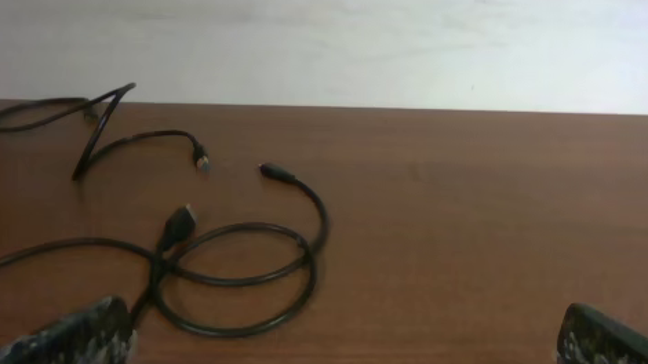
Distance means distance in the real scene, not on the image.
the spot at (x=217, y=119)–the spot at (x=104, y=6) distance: 199 millimetres
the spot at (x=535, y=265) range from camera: 350 millimetres
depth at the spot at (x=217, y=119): 593 millimetres
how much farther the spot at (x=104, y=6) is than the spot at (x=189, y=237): 183 millimetres
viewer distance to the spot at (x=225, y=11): 564 millimetres
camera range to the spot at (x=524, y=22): 537 millimetres
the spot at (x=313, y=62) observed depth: 589 millimetres
